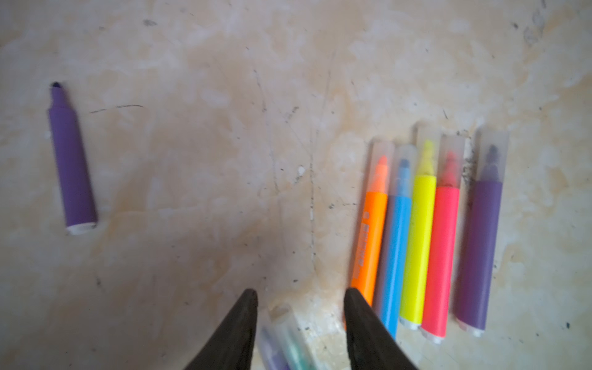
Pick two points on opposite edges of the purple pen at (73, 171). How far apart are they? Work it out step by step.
Real size ≈ 12.2 cm
Edge pixels: (59, 83), (83, 232)
Apparent size = √((83 − 59)² + (232 − 83)²) = 151 px
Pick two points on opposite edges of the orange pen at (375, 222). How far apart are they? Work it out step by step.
Real size ≈ 1.6 cm
Edge pixels: (361, 220), (383, 224)
Apparent size = √((383 − 361)² + (224 − 220)²) = 22 px
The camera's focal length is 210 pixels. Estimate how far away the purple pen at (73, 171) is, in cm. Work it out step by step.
Distance = focal length × real size ÷ apparent size = 210 × 12.2 ÷ 151 = 17.0 cm
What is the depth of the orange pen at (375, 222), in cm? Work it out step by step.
Distance = focal length × real size ÷ apparent size = 210 × 1.6 ÷ 22 = 15.3 cm
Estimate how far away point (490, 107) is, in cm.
16.2
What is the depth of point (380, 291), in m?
0.15
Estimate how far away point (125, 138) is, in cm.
17.3
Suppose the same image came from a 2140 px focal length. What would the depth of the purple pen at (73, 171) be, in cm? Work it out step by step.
Distance = focal length × real size ÷ apparent size = 2140 × 12.2 ÷ 151 = 172.9 cm
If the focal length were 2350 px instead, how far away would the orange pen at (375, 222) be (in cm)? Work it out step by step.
Distance = focal length × real size ÷ apparent size = 2350 × 1.6 ÷ 22 = 170.9 cm
